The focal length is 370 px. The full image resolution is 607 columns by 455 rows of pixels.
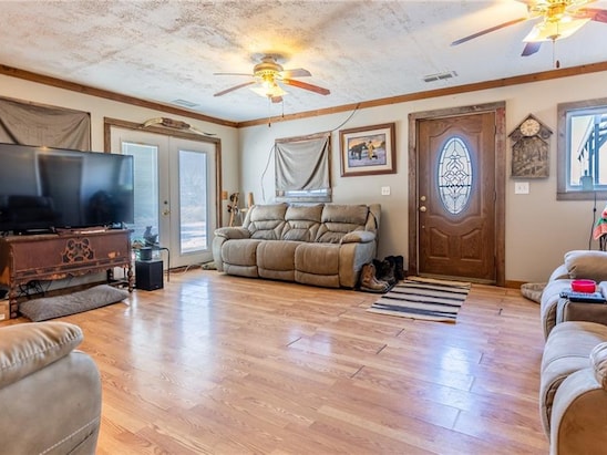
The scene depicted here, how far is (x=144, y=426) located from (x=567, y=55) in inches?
177

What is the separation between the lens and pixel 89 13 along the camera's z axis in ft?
9.00

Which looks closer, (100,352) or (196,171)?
(100,352)

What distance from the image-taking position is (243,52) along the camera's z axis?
3.40 meters

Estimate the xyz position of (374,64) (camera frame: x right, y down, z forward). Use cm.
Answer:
(72, -164, 373)

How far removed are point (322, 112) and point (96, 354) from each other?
13.9 ft

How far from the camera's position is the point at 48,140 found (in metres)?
4.12

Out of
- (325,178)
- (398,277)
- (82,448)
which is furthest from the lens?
(325,178)

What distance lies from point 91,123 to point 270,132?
259 cm

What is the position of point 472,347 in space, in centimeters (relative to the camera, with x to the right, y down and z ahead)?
(119, 84, 257)

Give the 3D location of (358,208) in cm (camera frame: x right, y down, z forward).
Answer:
(73, -25, 493)

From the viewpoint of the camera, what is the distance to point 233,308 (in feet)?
12.0

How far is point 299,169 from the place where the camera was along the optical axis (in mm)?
5800

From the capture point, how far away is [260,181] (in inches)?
250

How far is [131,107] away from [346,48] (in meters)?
3.08

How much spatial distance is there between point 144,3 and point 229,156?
3885 mm

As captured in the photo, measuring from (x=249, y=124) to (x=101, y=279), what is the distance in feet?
10.9

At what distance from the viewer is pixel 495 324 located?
300 centimetres

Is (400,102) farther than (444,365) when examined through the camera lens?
Yes

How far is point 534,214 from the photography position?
13.4 feet

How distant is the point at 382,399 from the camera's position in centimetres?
193

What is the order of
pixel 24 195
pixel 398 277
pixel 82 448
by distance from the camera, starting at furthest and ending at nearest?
pixel 398 277
pixel 24 195
pixel 82 448

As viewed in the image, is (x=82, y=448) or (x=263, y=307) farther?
(x=263, y=307)
